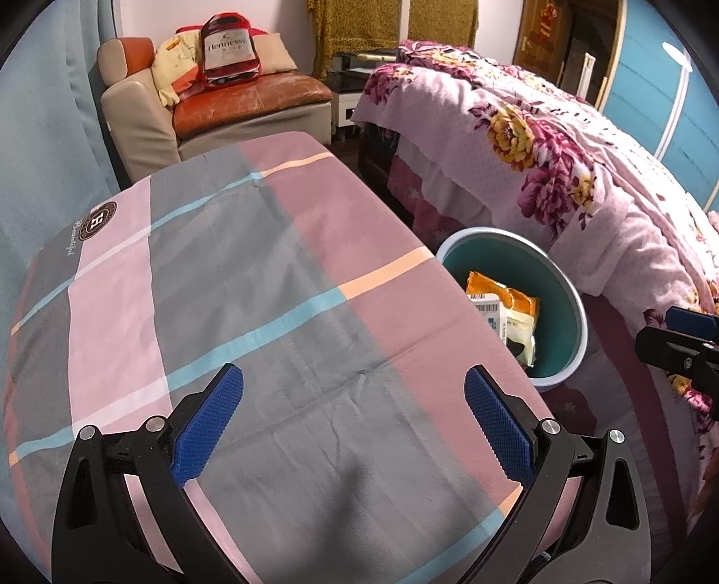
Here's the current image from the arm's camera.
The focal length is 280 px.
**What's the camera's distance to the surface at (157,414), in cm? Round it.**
approx. 15 cm

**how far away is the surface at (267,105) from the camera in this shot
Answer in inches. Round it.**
approx. 33 in

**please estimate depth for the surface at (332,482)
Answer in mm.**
approx. 140 mm

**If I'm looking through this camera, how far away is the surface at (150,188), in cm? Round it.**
approx. 31 cm

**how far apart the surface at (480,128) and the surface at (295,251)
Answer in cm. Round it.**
approx. 42 cm

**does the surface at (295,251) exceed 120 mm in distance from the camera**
yes

